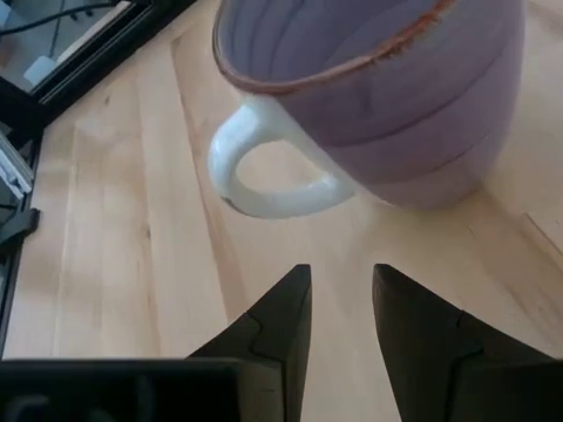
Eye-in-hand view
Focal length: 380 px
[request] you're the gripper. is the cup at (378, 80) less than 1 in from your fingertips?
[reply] Nope.
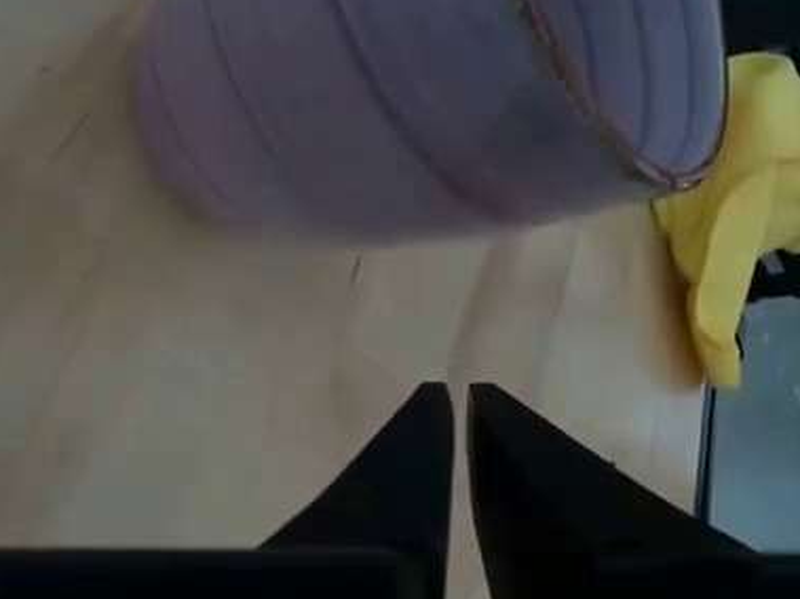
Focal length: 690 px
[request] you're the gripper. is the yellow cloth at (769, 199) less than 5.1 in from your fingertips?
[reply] Nope.
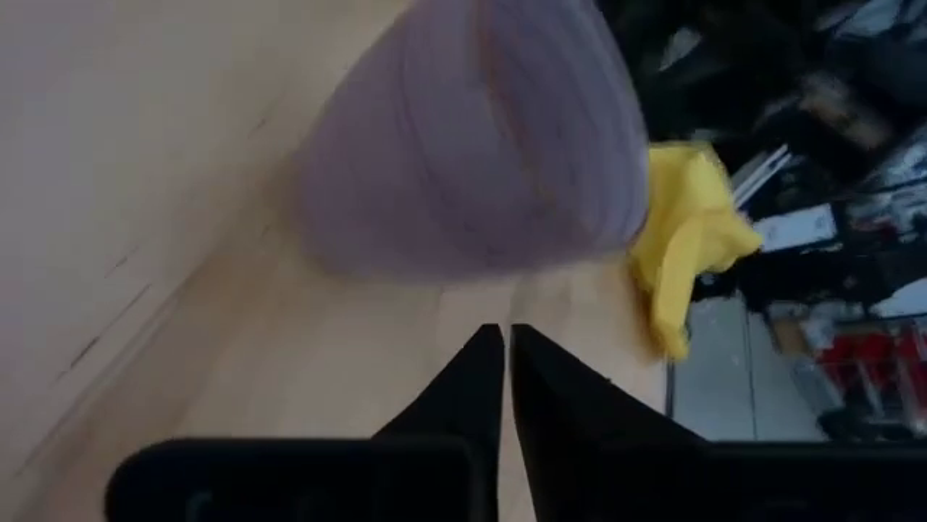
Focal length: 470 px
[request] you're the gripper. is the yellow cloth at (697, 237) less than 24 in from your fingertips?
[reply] Yep.
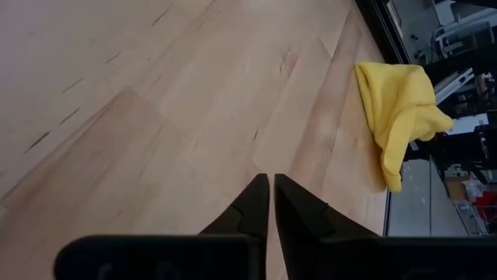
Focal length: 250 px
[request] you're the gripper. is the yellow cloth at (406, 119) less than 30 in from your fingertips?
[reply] Yep.
